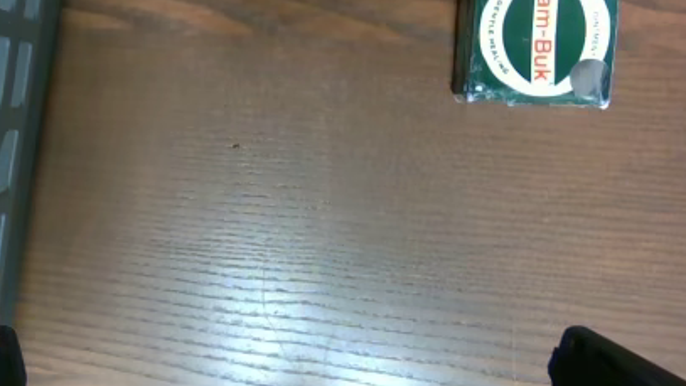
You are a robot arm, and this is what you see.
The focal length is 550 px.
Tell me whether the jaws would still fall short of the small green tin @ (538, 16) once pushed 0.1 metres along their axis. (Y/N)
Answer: Y
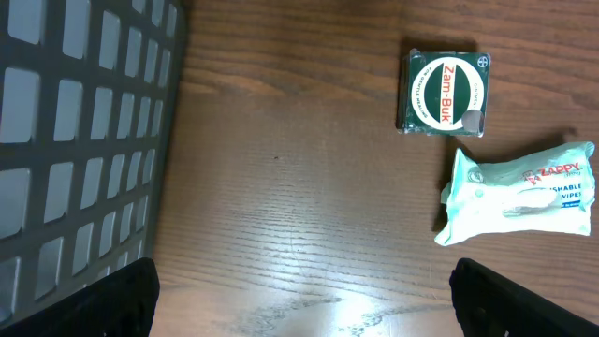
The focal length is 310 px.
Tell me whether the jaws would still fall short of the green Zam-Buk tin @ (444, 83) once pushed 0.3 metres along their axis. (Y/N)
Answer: N
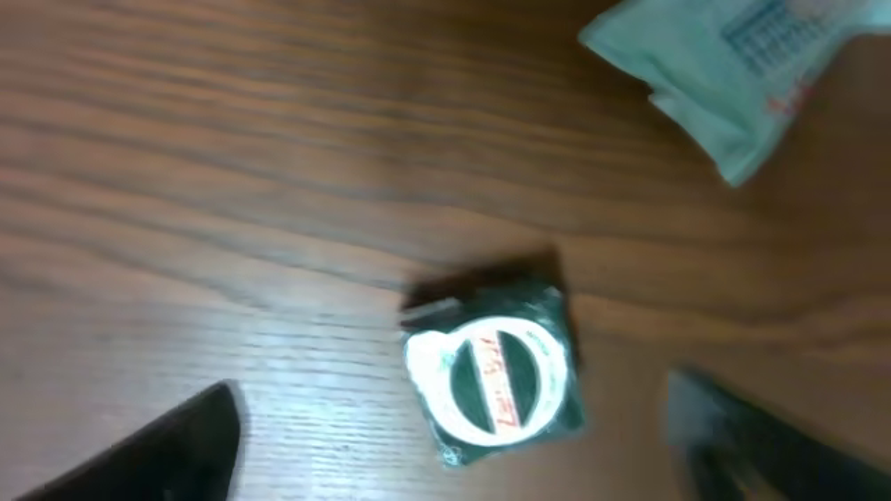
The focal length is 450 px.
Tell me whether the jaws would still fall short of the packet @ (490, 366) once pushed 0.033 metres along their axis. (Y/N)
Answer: Y
